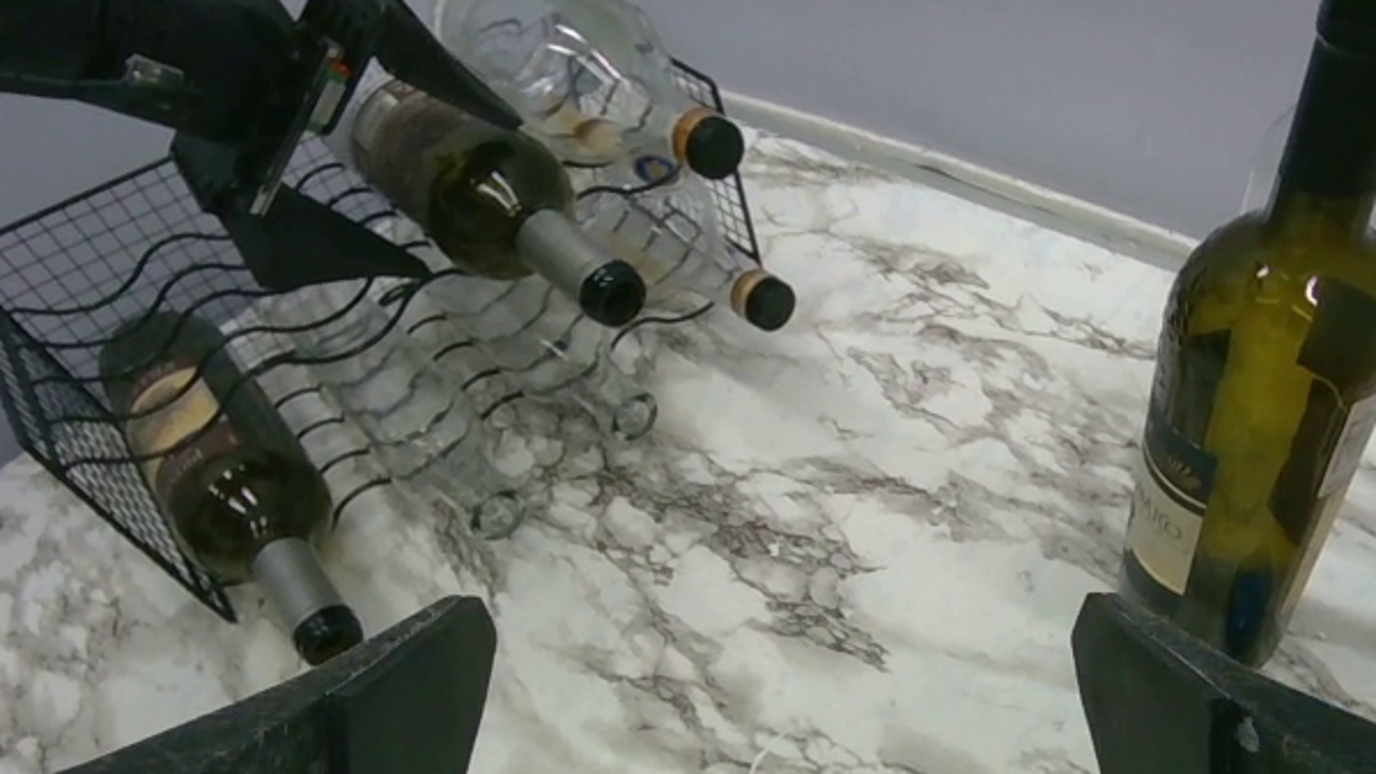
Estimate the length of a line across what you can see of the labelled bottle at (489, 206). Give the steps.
Physical size: about 6.9 cm
Opposite edges: (449, 256), (540, 146)
Size in the image = sqrt((540 - 449)^2 + (256 - 146)^2) = 143 px
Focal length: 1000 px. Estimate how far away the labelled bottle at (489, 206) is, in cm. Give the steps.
Distance from the camera = focal length * physical size / size in the image = 1000 * 6.9 / 143 = 48.3 cm
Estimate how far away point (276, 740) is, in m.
0.092
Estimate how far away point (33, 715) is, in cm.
50.5
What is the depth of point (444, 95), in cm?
42.3
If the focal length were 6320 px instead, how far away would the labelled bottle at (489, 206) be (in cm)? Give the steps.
Distance from the camera = focal length * physical size / size in the image = 6320 * 6.9 / 143 = 305.0 cm
